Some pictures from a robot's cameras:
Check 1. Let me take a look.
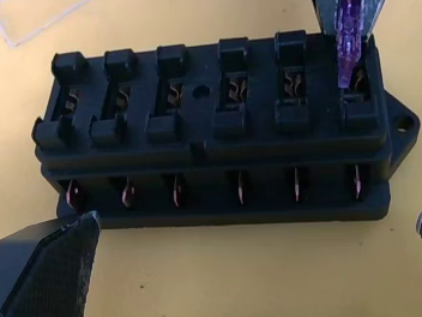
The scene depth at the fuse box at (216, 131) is 118 millimeters.
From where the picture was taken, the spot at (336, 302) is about 118 millimeters away.
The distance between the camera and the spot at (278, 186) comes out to 128 millimeters.
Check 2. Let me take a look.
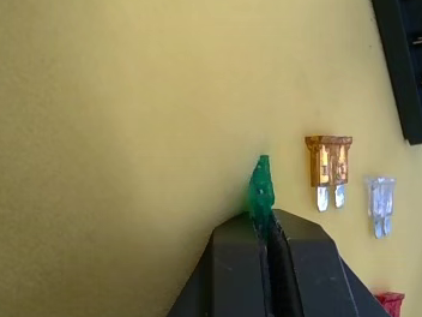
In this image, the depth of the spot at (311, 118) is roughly 126 millimeters.
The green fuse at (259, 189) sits 99 millimeters from the camera.
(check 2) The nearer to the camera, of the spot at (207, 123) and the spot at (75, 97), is the spot at (75, 97).
